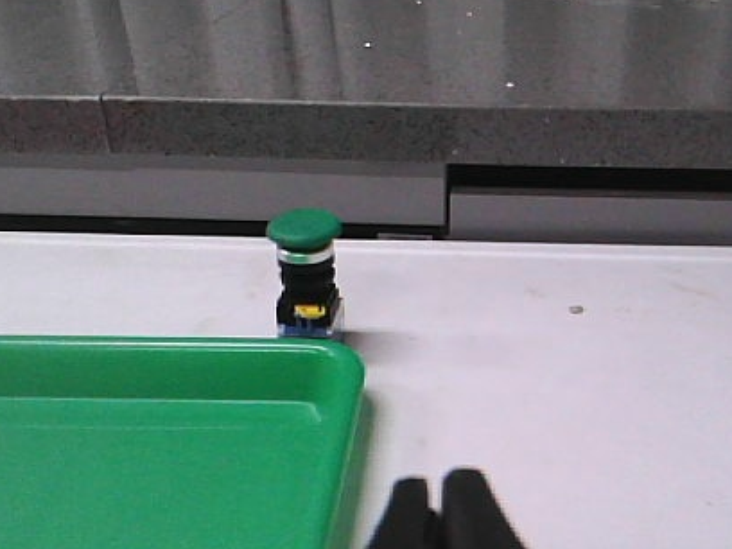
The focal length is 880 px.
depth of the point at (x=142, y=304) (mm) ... 547
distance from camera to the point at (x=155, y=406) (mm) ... 449
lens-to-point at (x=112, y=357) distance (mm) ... 452
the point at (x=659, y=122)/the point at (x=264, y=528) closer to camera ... point at (x=264, y=528)
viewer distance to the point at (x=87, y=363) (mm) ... 455
